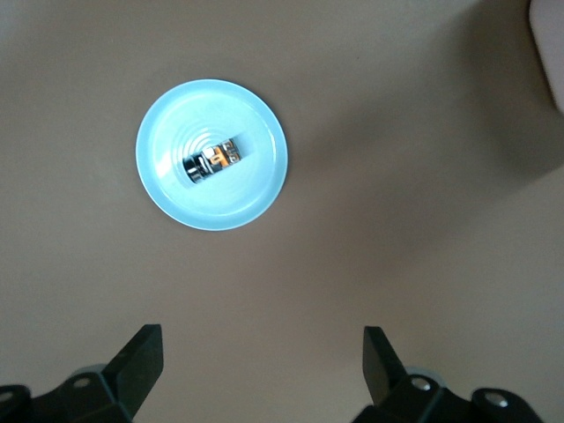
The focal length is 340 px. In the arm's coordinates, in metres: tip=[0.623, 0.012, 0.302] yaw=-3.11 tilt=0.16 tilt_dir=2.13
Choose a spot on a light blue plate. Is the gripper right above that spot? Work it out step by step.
Light blue plate: at (204, 112)
Where the gripper would land: (258, 214)
Gap right in the picture ≈ -0.062 m
Gap up in the picture ≈ 0.130 m
Picture right, in the arm's axes = (cos(yaw), sin(yaw)) = (cos(-3.11), sin(-3.11)) = (-1.000, -0.032)
Picture up, in the arm's axes = (-sin(yaw), cos(yaw)) = (0.032, -1.000)
Move = gap right · picture right + gap up · picture up = -0.062 · (-1.000, -0.032) + 0.130 · (0.032, -1.000) = (0.066, -0.128) m
New position = tip + move = (0.623, 0.012) + (0.066, -0.128) = (0.689, -0.116) m
Length of the move = √(0.066² + (-0.128)²) = 0.144 m
Lined up (within 0.02 m)? 0.144 ≥ 0.02, so no
